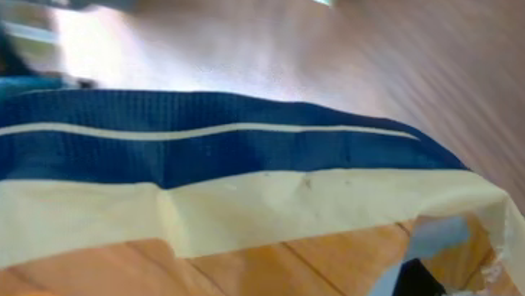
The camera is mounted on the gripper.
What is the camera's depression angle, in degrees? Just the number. 42
